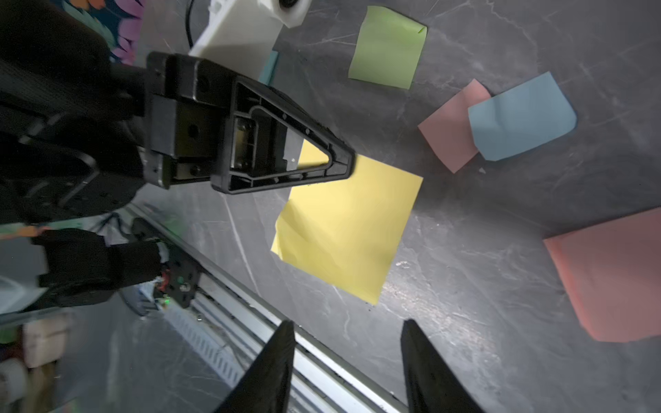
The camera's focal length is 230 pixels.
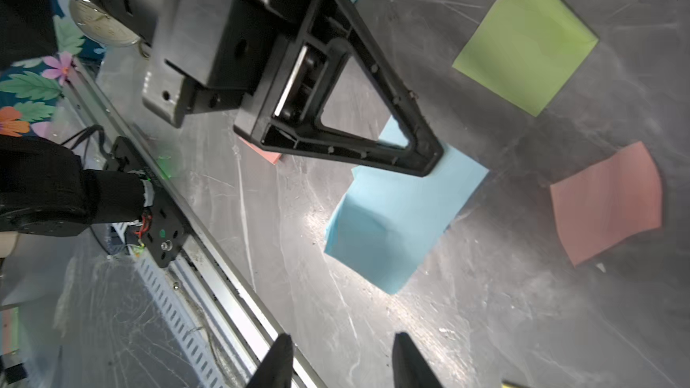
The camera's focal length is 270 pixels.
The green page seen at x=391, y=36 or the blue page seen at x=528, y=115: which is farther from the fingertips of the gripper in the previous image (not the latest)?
the green page
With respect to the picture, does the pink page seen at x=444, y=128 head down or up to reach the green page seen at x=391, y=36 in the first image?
up
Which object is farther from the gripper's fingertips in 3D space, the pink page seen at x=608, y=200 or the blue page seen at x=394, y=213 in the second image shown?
the pink page
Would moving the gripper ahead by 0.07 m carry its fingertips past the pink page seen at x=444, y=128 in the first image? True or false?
false
